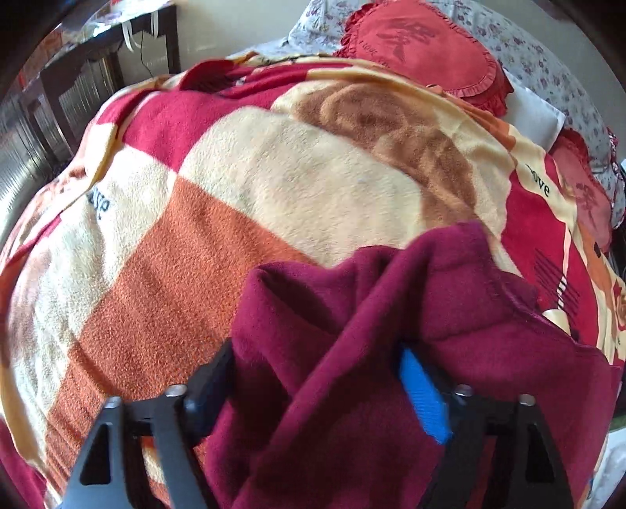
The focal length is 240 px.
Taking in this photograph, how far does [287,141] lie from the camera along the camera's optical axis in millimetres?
126

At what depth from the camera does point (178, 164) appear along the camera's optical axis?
129 millimetres

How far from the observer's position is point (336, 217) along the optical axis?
0.117 meters

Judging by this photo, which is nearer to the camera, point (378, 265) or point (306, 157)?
point (378, 265)

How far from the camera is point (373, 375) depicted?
8.4 cm

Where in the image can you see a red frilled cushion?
(423,51)

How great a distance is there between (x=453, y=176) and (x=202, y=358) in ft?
0.791

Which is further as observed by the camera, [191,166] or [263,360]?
[191,166]

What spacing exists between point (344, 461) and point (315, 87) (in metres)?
0.266

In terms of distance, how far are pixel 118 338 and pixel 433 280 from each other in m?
0.169

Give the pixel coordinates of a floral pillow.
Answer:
(548, 71)

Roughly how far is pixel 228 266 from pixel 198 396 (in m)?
0.075

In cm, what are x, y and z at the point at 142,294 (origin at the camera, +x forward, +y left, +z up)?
(11.7, 10.2, -1.0)

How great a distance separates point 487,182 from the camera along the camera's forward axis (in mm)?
187

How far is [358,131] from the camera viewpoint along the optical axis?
0.169 metres

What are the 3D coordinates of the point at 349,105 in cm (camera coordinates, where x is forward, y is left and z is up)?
(16.7, -3.0, 14.7)

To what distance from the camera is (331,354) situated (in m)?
0.080

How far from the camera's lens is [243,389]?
86mm
